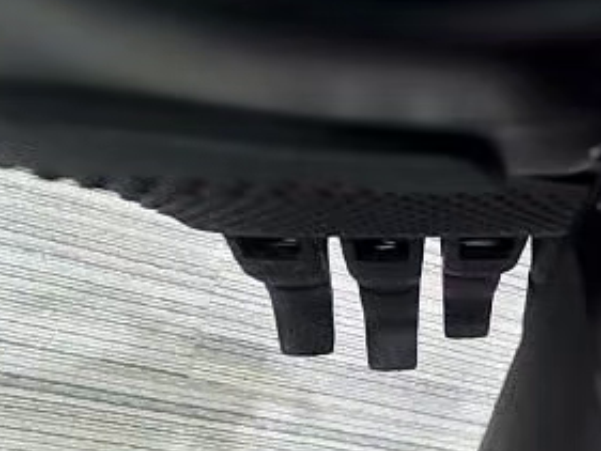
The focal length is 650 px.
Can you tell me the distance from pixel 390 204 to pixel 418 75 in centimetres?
2.4

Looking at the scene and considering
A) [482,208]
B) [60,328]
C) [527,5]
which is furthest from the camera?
[60,328]

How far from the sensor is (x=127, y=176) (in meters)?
0.083

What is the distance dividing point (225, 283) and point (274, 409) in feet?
0.395

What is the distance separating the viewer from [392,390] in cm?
60.9

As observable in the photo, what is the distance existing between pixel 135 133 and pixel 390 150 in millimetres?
26

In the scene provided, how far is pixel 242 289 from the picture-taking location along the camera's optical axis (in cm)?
61.3

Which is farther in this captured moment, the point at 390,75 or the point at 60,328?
the point at 60,328

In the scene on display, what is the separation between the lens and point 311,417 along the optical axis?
59.5 centimetres

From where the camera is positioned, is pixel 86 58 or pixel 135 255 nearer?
pixel 86 58

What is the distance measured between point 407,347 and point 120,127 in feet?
0.406

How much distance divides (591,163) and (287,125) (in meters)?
0.034

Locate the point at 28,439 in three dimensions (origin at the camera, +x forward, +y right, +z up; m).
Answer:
(0.569, -0.206, -0.171)

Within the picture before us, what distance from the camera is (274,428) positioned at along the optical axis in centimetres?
58.9

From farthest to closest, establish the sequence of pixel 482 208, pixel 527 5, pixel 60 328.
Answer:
pixel 60 328
pixel 482 208
pixel 527 5

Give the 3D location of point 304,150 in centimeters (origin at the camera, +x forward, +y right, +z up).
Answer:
(7.3, 0.1, 0.8)

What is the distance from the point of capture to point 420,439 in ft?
1.970

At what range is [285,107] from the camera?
69 mm

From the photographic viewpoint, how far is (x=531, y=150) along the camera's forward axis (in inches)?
2.67

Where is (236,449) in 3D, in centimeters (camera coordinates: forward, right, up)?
(58.2, -5.5, -19.6)

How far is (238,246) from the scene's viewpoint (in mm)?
119
